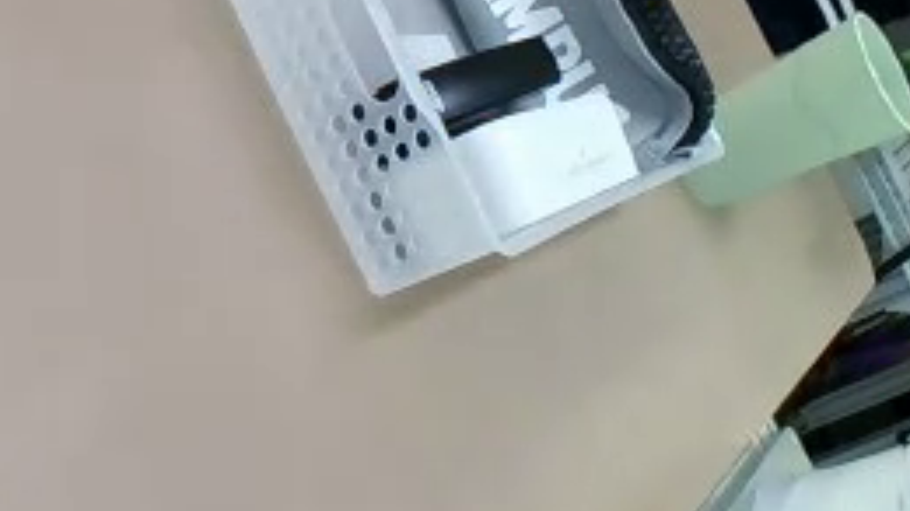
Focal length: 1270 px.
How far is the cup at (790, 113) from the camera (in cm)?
83.9
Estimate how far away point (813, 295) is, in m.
1.00
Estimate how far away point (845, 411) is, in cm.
235.0
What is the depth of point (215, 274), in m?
0.47
